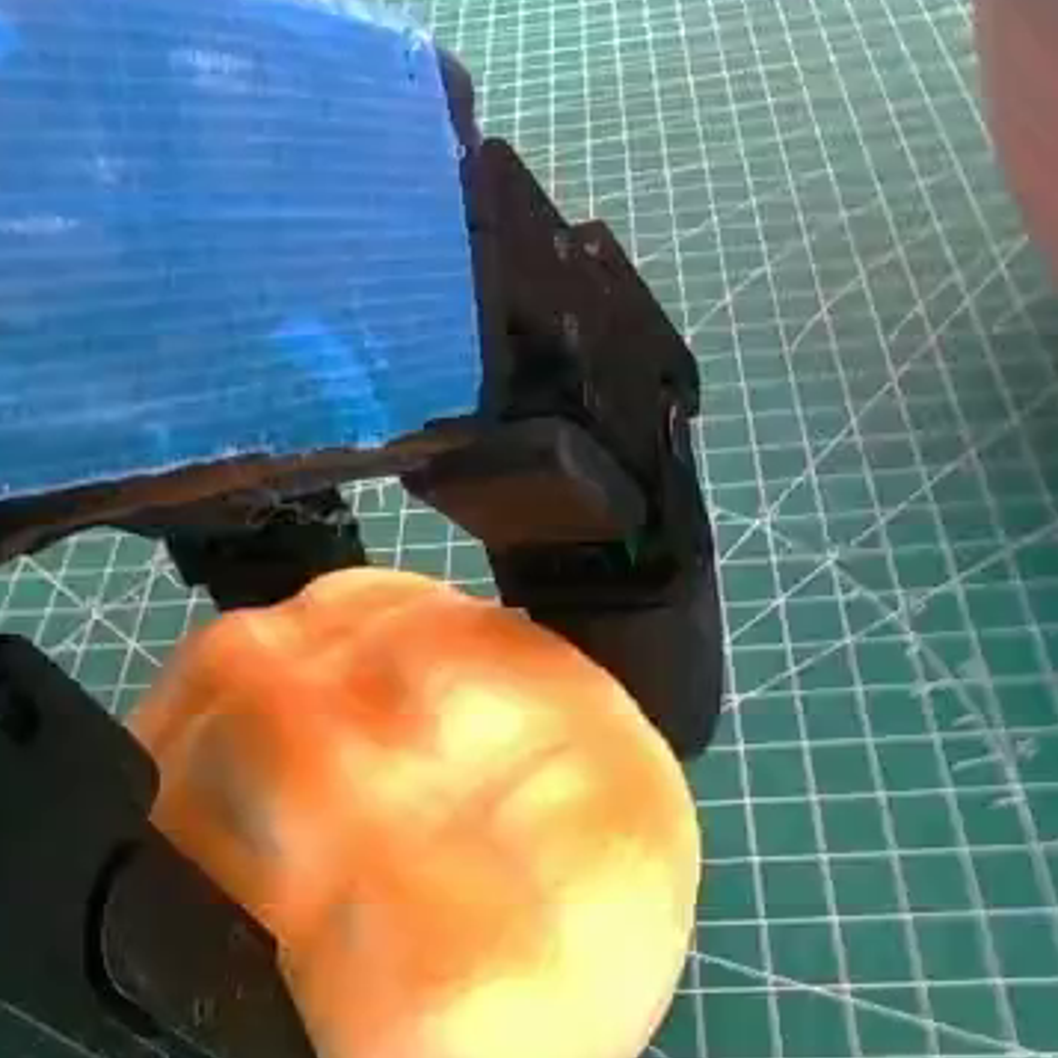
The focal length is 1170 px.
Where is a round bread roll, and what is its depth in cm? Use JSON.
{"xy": [386, 857], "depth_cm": 12.1}
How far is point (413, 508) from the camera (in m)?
0.223
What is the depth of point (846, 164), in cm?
27.6
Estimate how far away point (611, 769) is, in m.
0.128
